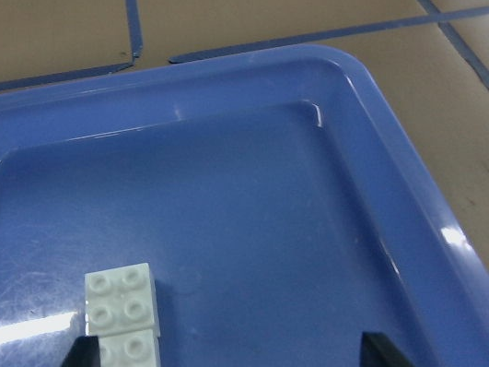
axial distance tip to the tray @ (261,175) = 11.0 centimeters
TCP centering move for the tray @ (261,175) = Right by 2.8 centimeters / up by 5.5 centimeters
